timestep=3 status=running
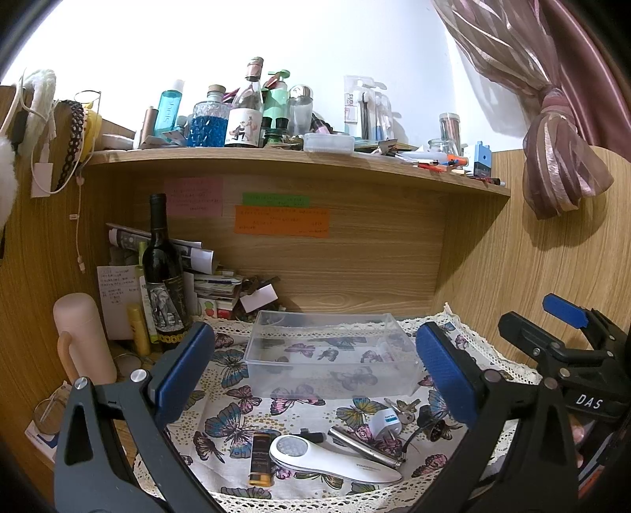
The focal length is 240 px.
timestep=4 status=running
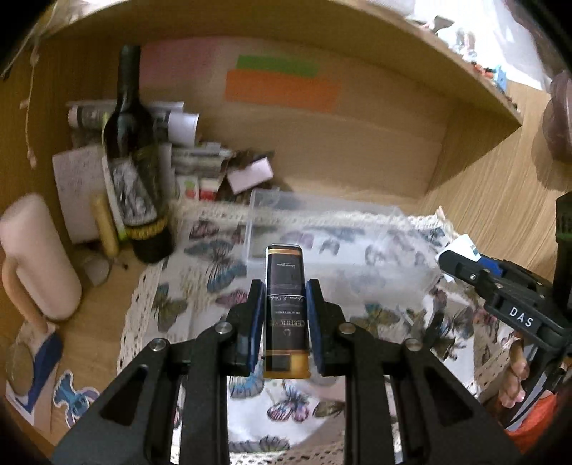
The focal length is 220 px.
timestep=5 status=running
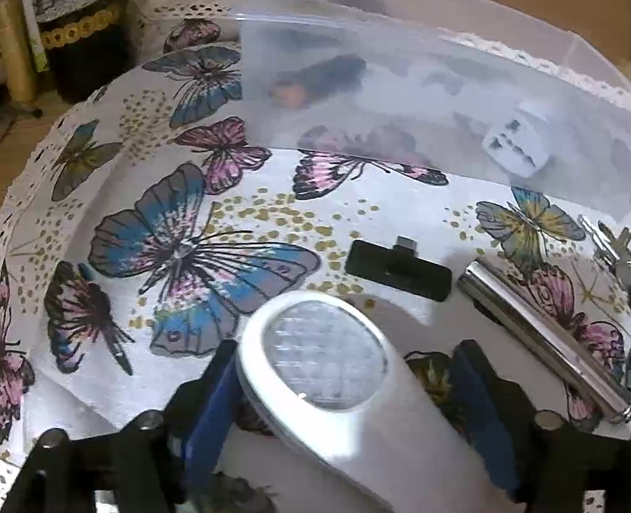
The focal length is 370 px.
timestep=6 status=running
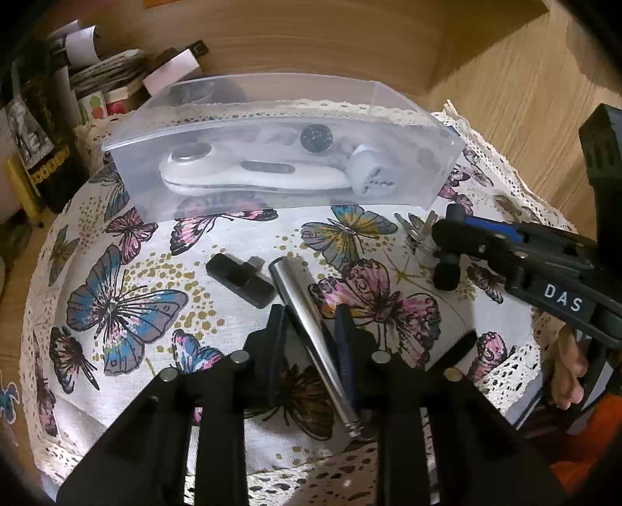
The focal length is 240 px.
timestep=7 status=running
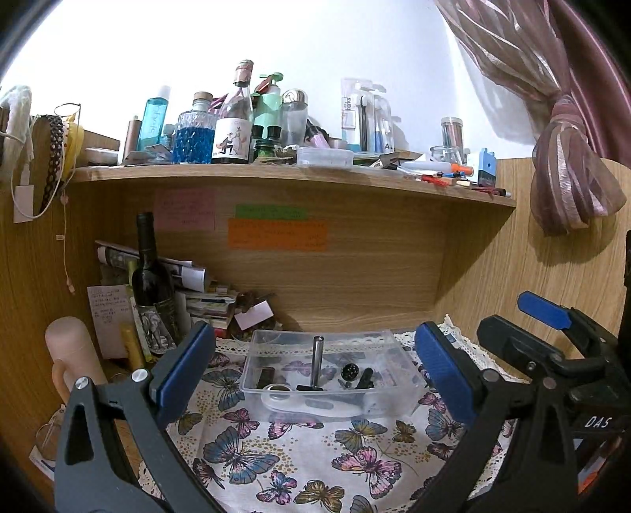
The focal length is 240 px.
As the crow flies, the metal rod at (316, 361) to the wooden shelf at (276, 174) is 27.7 cm.
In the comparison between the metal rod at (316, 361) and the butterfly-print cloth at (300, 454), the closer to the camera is the butterfly-print cloth.
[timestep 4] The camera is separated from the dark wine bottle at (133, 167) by 19.3 cm.
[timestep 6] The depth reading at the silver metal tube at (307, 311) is 11.9 cm.
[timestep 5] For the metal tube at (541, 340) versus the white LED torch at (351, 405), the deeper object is the metal tube.
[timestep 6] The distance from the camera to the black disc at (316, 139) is 13.3 cm.
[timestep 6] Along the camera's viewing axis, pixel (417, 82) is 35.8 cm out.
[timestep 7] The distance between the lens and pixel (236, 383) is 35.1 cm.
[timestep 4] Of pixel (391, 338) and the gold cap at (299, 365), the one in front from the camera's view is the gold cap at (299, 365).
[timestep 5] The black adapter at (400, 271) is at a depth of 14.4 cm.
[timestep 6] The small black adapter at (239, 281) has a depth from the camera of 13.2 cm.
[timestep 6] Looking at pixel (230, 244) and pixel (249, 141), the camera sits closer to pixel (249, 141).
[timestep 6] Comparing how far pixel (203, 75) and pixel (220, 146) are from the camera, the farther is pixel (203, 75).
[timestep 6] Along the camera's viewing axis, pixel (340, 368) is 9.7 cm out.
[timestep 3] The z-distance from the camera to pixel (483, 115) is 43.5 cm.
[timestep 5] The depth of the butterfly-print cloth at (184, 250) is 14.4 cm.
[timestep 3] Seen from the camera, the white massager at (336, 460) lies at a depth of 18.7 cm.
